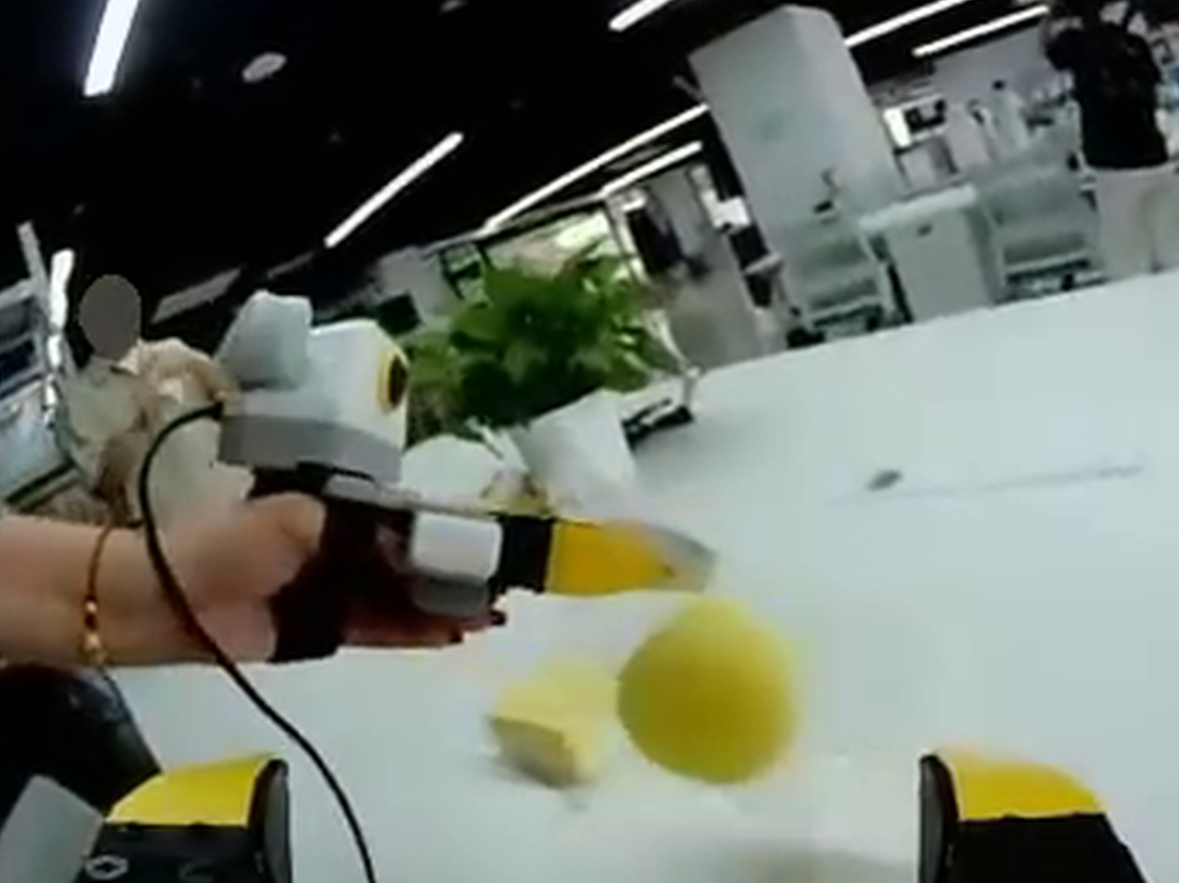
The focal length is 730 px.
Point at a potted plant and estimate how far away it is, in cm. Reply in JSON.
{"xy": [548, 341], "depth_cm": 90.5}
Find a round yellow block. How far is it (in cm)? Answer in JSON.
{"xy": [709, 685], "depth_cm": 25.2}
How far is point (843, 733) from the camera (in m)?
0.364
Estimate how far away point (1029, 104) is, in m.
4.672
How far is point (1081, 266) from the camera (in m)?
2.577
